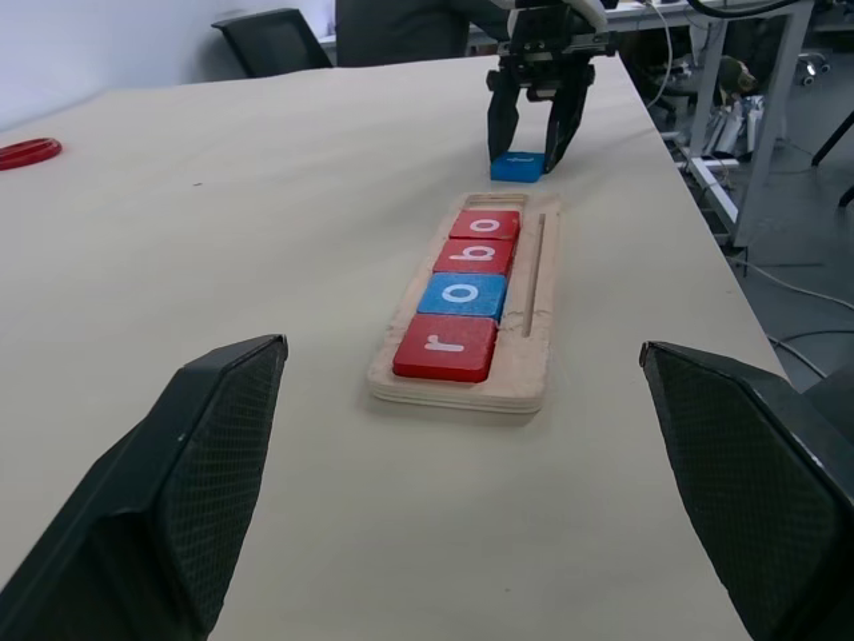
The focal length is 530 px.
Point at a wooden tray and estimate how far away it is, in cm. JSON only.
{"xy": [514, 387], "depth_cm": 16.2}
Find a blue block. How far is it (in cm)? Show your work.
Location: (458, 294)
Edges: (426, 290), (503, 298)
Span in pixels = √((503 − 426)² + (298 − 290)²) = 77 px
Actual span ≈ 3.0 cm
Depth = focal length × actual span ÷ span in pixels = 530 × 3.0 ÷ 77 = 20.6 cm
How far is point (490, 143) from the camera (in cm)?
33.9
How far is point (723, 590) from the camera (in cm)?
9.6
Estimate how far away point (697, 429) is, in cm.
8.1
